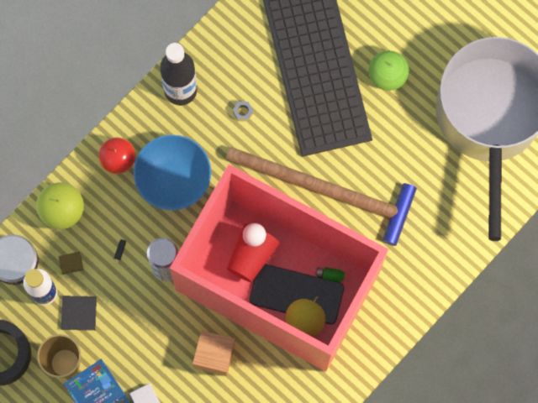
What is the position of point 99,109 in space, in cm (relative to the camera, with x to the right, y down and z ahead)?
(-39.3, -21.3, 415.1)

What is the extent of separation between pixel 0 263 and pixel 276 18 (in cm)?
66.3

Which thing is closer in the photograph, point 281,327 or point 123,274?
point 281,327

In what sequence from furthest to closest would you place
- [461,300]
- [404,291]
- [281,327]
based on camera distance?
[461,300] → [404,291] → [281,327]

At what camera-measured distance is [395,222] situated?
10.328 feet

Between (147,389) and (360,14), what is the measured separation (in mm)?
782

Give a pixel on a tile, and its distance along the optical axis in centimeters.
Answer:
(78,312), 313.1 centimeters

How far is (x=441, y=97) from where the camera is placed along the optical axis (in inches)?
122.27

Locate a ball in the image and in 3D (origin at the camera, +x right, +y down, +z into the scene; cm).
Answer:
(254, 234), at (-2.5, 5.7, 305.5)

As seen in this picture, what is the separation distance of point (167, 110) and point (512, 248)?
3.843 feet

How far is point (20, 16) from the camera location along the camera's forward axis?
4.198m

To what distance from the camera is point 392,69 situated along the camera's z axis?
316.8cm

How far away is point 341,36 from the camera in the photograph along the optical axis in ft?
10.611

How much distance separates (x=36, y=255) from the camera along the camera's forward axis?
3127 millimetres

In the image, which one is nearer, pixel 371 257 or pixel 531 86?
pixel 371 257

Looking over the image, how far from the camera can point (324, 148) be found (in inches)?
125.56

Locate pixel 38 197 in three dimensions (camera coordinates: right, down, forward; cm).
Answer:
(-40.3, -0.7, 312.8)

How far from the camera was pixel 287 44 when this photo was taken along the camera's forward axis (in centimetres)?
322.7

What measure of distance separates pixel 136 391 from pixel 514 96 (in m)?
0.857
